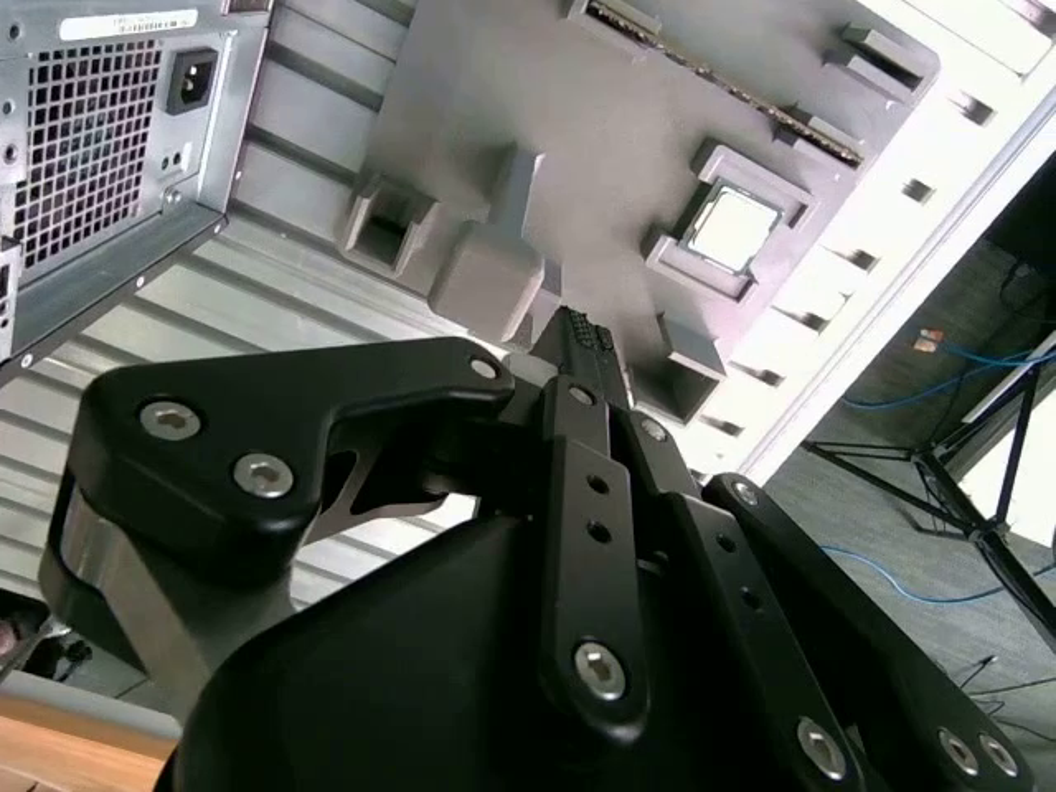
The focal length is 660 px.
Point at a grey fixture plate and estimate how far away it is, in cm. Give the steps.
Position in the image: (492, 75)
Opposite edges: (407, 39), (818, 233)
Size in pixels = √((818 - 407)² + (233 - 39)²) = 454 px
Real size ≈ 21.8 cm
Distance from the camera = focal length · real size / size in pixels = 660 · 21.8 / 454 = 31.7 cm
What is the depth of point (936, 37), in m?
0.284
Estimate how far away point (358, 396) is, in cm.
9.2
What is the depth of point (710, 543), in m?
0.092
